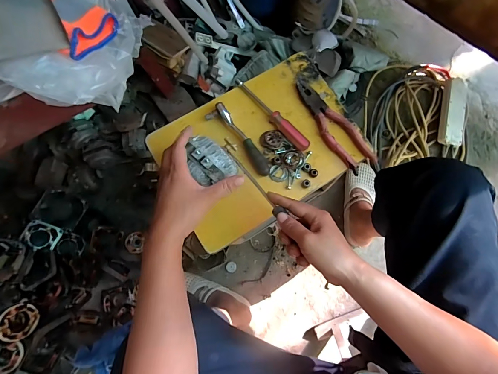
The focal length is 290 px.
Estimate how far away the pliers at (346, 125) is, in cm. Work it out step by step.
Opposite edges: (295, 84), (378, 168)
Real size across the line of sight ≈ 21.0 cm
Size in pixels = √((378 - 295)² + (168 - 84)²) = 118 px
Distance = focal length · real size / size in pixels = 290 · 21.0 / 118 = 51.6 cm
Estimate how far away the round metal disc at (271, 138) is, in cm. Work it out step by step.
Opposite edges: (259, 139), (284, 139)
Real size across the line of sight ≈ 4.4 cm
Size in pixels = 284 - 259 = 25 px
Distance = focal length · real size / size in pixels = 290 · 4.4 / 25 = 51.0 cm
